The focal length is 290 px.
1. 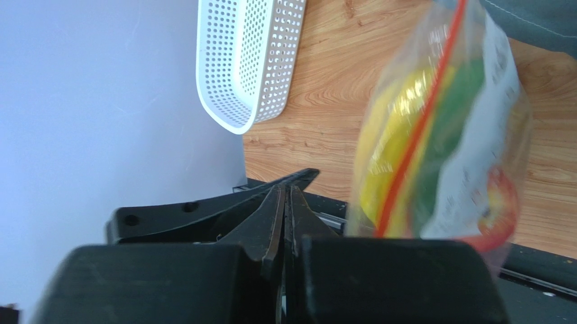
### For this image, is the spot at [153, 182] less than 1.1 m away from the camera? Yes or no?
yes

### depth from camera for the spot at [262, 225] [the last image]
0.094 m

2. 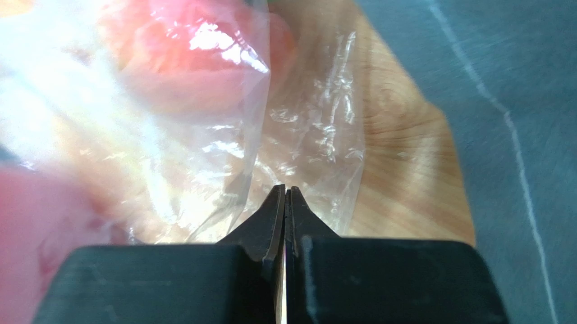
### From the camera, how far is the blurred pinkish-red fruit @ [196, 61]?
0.162 m

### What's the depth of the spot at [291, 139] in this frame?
0.156 m

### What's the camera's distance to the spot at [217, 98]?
0.164 m

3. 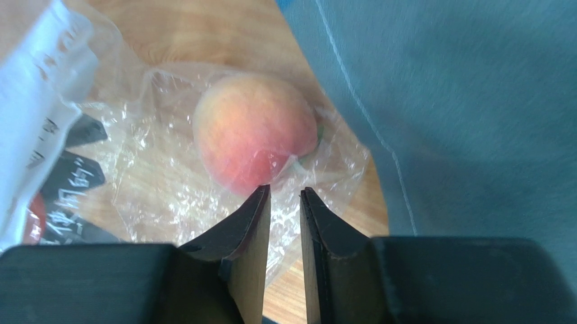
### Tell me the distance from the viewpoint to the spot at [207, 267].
0.044 m

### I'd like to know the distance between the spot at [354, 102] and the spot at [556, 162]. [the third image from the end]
0.231 m

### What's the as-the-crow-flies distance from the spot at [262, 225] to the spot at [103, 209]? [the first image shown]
0.597 m

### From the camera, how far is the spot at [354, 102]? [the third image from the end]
0.417 m

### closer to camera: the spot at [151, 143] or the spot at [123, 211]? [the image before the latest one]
the spot at [151, 143]

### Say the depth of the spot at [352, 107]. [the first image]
0.421 m

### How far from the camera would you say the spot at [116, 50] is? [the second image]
0.185 m

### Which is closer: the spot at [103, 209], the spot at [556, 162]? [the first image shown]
the spot at [556, 162]

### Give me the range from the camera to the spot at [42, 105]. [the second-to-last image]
0.229 m

